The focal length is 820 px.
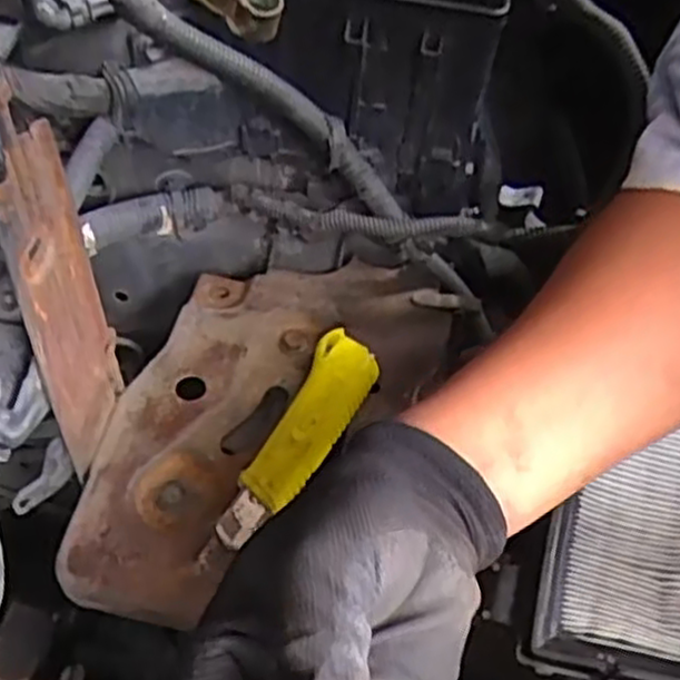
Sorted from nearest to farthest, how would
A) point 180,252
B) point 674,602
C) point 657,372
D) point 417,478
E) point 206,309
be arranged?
point 417,478, point 657,372, point 674,602, point 206,309, point 180,252

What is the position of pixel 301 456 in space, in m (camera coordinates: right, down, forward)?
(-0.021, 0.062, 0.423)

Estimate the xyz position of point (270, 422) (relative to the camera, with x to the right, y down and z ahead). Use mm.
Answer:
(-40, 48, 457)

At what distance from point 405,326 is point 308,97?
5.69 inches

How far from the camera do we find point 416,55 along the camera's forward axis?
1.404 feet

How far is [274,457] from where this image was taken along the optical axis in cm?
41.5

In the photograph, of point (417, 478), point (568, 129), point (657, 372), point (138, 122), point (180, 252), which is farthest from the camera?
point (568, 129)

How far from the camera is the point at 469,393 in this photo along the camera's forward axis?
318mm

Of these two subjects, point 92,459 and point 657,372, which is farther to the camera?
point 92,459

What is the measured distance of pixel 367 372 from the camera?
0.47 m

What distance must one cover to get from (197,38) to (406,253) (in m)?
0.16

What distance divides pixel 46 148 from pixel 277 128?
17.0cm

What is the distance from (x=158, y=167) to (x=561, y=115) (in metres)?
0.36

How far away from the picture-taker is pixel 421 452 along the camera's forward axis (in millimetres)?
296

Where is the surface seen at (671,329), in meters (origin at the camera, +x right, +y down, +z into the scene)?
(0.126, -0.002, 0.324)

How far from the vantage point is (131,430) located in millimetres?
445

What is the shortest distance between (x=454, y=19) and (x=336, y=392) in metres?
0.19

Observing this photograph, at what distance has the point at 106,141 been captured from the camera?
436mm

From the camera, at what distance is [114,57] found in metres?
0.45

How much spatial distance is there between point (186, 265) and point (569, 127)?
1.155 feet

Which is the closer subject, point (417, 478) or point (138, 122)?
point (417, 478)

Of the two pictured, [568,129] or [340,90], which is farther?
[568,129]

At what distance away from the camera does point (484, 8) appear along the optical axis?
0.41m
